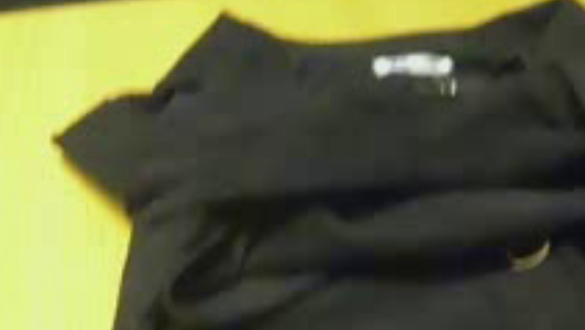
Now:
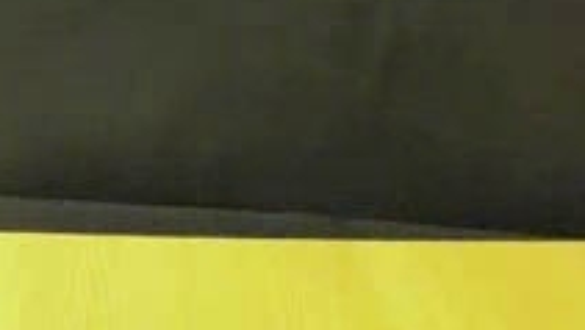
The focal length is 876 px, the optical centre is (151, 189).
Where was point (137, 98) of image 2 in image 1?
out of view
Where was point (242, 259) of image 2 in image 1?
out of view
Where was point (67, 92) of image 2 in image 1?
out of view
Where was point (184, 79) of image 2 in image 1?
out of view
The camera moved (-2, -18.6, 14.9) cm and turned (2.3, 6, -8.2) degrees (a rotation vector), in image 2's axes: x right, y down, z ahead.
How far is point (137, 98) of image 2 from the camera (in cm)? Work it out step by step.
Match in image 1: out of view, so can't triangulate
Depth ≈ 60.7 cm
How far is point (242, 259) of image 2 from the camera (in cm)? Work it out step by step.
Match in image 1: out of view, so can't triangulate
Depth ≈ 55.6 cm
